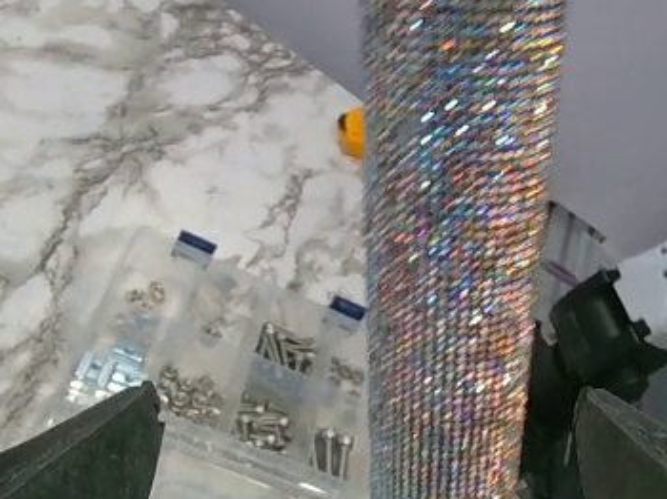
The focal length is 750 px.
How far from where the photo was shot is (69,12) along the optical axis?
68.7cm

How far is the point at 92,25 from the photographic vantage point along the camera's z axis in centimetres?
68.9

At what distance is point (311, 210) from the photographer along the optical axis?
26.15 inches

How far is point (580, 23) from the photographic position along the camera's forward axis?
2.385 feet

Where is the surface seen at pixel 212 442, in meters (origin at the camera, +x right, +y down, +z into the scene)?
(-0.075, 0.121, 0.463)

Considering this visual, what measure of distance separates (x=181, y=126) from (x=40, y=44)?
5.00 inches

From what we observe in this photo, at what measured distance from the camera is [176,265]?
548 millimetres

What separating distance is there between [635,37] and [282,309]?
1.440 feet

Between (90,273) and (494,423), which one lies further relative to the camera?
(90,273)

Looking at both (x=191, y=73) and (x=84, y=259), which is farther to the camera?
(x=191, y=73)

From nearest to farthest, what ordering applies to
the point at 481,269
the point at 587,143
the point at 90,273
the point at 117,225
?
the point at 481,269
the point at 90,273
the point at 117,225
the point at 587,143

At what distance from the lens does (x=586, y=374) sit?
0.527m

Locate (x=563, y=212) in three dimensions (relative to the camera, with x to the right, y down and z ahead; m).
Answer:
(0.266, -0.043, 0.852)

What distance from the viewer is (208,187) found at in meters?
0.624

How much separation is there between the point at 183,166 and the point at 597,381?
14.47 inches

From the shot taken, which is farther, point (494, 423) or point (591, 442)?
point (494, 423)

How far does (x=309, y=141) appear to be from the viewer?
72.6 centimetres

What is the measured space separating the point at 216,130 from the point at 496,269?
21.84 inches

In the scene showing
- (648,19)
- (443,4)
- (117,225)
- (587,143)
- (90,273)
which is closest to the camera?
(443,4)

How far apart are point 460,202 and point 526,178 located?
0.014 meters

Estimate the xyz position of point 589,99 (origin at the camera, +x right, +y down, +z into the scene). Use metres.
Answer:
(0.265, -0.154, 0.766)

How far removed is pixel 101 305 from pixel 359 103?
40.2 centimetres

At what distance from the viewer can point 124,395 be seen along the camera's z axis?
140mm
